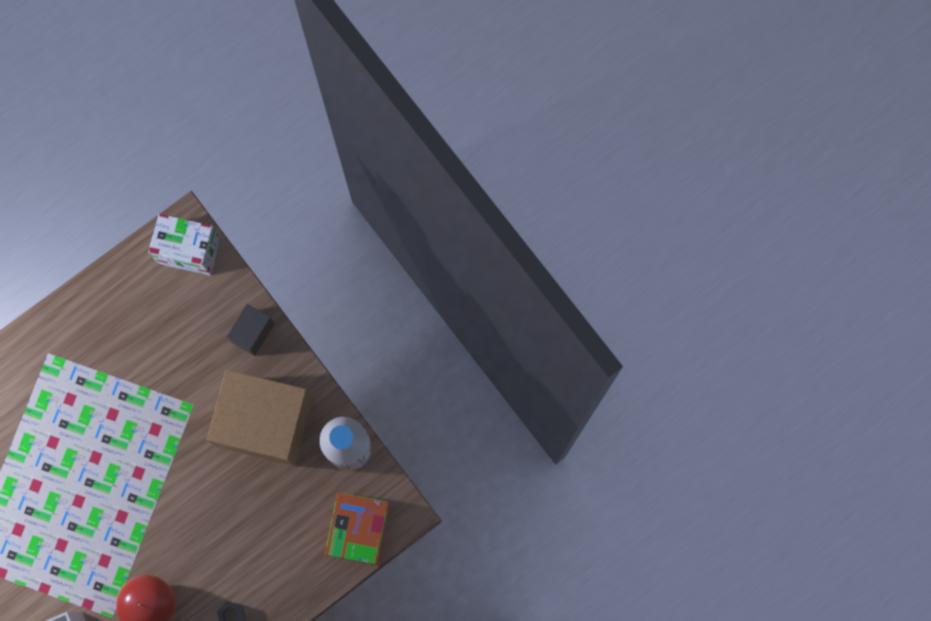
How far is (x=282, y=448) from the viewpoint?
212.6cm

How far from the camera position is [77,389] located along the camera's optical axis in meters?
2.234

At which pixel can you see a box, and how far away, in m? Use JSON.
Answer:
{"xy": [357, 528], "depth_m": 2.172}

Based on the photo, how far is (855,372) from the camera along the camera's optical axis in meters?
2.900

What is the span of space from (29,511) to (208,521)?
0.237 m

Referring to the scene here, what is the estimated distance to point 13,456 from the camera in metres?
2.218

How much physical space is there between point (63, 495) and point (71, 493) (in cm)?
1.0

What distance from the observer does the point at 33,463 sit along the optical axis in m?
2.217

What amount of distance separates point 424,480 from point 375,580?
7.41 inches

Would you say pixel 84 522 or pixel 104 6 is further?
pixel 104 6

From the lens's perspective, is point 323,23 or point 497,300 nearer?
point 323,23

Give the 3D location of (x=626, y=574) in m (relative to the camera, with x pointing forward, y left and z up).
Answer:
(2.840, -0.275, -0.450)

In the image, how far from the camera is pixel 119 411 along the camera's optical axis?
2.229 m

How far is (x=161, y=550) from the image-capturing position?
2196 mm

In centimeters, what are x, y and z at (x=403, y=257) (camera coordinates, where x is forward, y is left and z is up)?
(280.6, 10.4, 8.9)

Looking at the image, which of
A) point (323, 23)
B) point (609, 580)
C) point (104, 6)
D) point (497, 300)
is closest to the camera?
point (323, 23)

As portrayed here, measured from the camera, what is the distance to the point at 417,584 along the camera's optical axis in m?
2.837

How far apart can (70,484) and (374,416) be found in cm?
77.1
